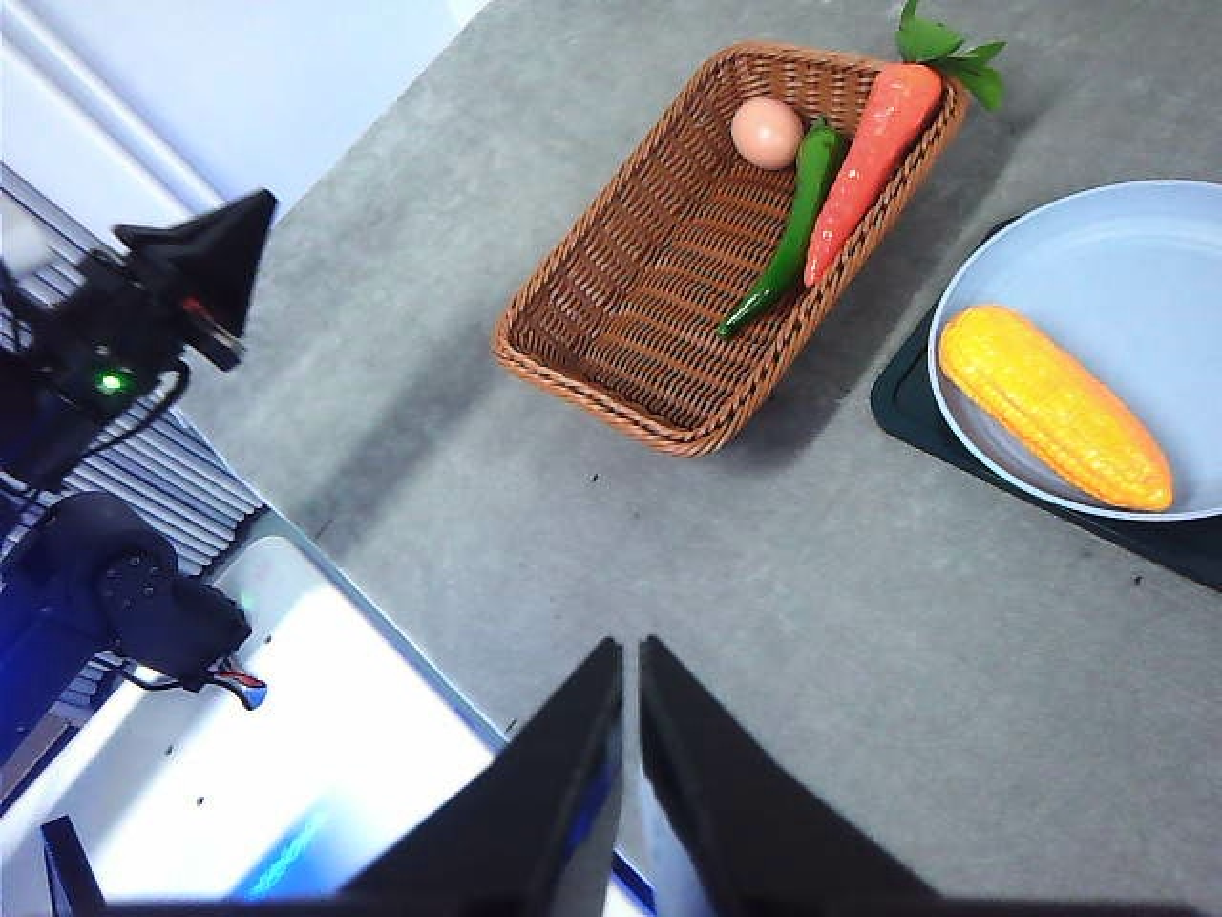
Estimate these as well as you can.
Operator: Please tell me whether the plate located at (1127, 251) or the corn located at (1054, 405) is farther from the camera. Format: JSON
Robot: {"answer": "plate"}
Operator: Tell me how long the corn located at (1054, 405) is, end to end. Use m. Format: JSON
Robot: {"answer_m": 0.134}
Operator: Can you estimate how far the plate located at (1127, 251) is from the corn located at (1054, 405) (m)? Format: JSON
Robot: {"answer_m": 0.130}
